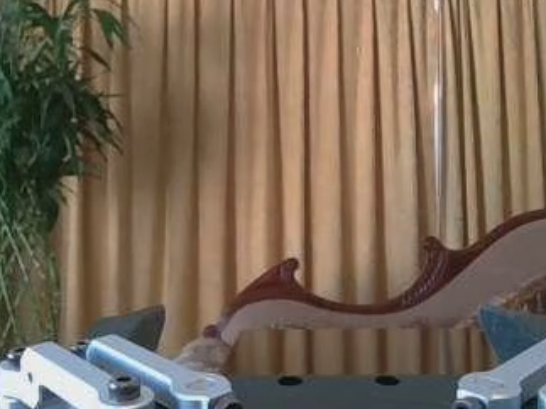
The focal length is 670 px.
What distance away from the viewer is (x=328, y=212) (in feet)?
10.357

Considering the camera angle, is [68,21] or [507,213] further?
[507,213]

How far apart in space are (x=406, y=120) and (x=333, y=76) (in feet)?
1.336

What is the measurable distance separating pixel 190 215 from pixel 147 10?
1022 millimetres

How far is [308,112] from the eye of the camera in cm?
320.2

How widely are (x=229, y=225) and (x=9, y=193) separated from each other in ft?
3.501

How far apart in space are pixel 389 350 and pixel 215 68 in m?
2.221

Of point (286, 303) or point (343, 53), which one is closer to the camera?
point (286, 303)

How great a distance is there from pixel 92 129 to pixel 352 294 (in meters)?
1.408

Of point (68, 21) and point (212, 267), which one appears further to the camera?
point (212, 267)

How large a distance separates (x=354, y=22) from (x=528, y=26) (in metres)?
0.860

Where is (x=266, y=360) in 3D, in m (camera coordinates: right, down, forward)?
(-0.012, 0.287, 1.247)

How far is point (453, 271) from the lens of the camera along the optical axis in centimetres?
263.3

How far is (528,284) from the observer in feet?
7.823

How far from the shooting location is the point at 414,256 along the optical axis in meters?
3.081

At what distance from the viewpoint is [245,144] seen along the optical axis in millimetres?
3198

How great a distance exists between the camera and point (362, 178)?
10.335 ft

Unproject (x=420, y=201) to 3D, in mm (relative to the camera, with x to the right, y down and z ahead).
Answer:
(701, -14, 3155)

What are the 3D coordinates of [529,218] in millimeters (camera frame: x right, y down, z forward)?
(1021, 56, 2618)

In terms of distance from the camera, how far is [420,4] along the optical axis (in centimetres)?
317.6

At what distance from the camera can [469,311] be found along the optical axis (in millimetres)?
2457
